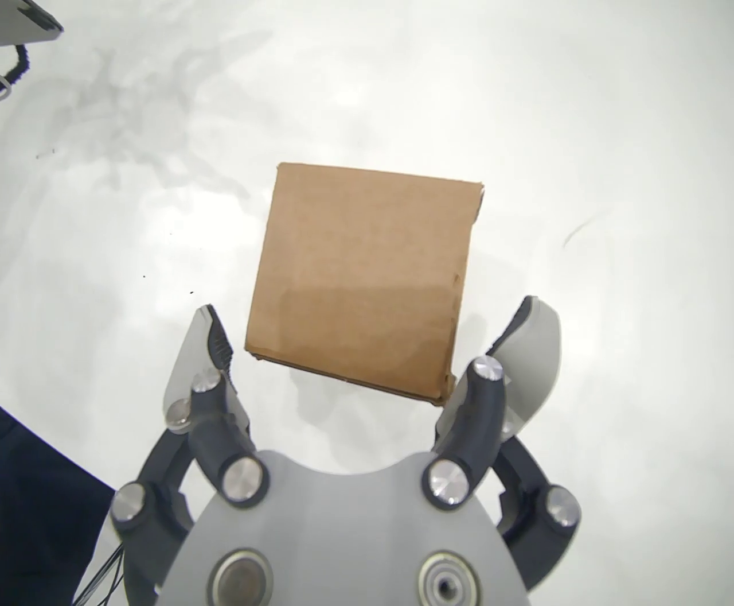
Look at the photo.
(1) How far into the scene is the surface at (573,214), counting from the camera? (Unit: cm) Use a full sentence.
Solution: In this image, the depth of the surface at (573,214) is roughly 16.5 cm.
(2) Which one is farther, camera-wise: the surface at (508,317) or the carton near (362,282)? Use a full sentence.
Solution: In terms of distance to the camera, between the surface at (508,317) and the carton near (362,282) the larger belongs to the surface at (508,317).
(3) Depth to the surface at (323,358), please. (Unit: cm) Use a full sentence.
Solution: Looking through the camera, the surface at (323,358) is about 10.2 cm away.
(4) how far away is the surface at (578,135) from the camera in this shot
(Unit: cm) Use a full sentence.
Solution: Judging by eye, the surface at (578,135) is 16.5 cm from the camera.
